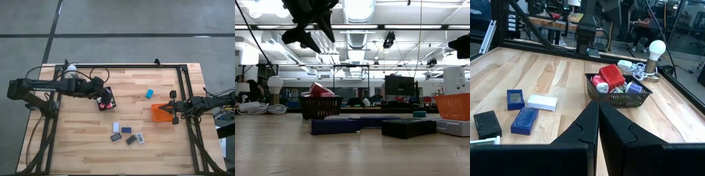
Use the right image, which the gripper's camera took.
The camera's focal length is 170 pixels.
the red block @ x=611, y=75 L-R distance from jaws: 5 centimetres right
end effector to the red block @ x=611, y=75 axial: 31 centimetres
